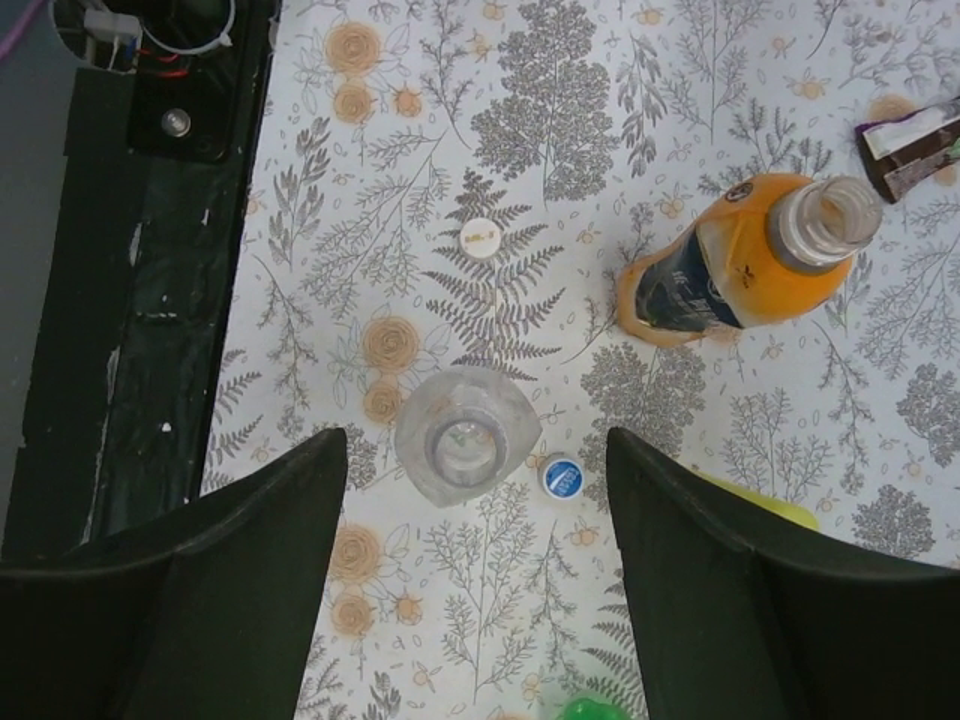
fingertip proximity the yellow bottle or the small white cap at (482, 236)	the yellow bottle
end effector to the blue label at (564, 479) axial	4.6 inches
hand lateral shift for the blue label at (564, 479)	right: 2.3 inches
